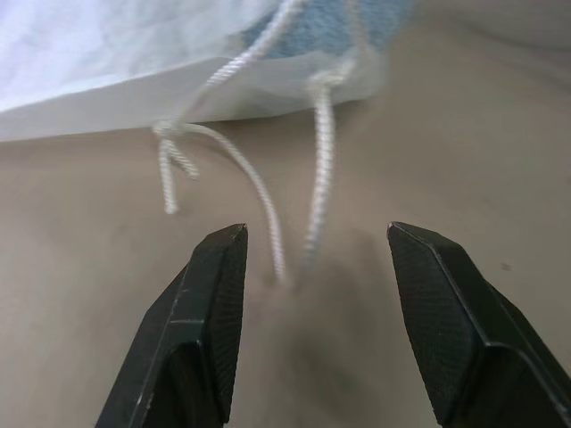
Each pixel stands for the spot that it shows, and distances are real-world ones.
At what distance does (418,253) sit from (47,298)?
10.8cm

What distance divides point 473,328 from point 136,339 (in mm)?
59

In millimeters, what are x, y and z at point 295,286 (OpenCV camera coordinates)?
(3, 22, 108)

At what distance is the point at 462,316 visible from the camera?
63mm

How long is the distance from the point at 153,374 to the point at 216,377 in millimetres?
13

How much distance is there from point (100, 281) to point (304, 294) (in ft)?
0.212

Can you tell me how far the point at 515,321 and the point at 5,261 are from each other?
0.464 feet

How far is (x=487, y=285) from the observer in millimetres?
67

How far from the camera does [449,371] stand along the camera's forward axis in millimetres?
66

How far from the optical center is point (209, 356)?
0.062 meters

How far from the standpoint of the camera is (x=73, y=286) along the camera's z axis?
0.359ft

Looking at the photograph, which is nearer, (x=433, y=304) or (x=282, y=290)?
(x=433, y=304)

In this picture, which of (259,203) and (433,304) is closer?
(433,304)

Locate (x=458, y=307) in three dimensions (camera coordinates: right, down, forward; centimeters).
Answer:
(3.1, 1.7, 6.4)

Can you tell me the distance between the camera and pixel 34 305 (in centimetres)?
10.6

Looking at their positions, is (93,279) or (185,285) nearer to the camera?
(185,285)

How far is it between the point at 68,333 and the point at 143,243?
0.111 ft

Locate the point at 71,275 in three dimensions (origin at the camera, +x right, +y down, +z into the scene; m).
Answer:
(-0.068, 0.020, 0.112)

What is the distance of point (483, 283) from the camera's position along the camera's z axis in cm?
6.8

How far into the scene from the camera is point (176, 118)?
13.8cm

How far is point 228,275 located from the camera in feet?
0.246
